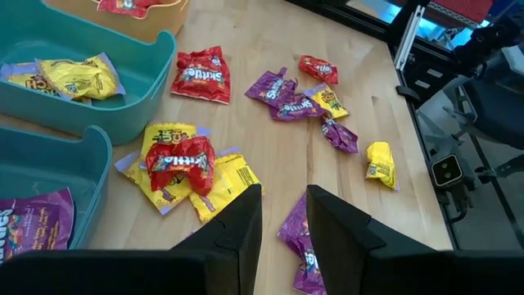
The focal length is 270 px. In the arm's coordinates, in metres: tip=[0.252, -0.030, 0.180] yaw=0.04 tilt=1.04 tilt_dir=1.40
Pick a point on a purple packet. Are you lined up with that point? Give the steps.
Purple packet: pixel (301, 244)
Where the gripper would land if lowered vertically: (211, 284)
Gap right in the image ≈ 0.091 m
Gap up in the image ≈ 0.042 m
Image right, in the arm's axes = (cos(yaw), sin(yaw)) = (cos(0.04), sin(0.04)) = (0.999, 0.040)
Image up, in the arm's axes = (-sin(yaw), cos(yaw)) = (-0.040, 0.999)
Move = gap right × image right + gap up × image up = 0.091 × (0.999, 0.040) + 0.042 × (-0.040, 0.999) = (0.089, 0.046) m
Target = tip + move = (0.252, -0.030) + (0.089, 0.046) = (0.341, 0.016) m
Length of the move = √(0.089² + 0.046²) = 0.100 m
Lined up (within 0.02 m)? 0.100 ≥ 0.02, so no
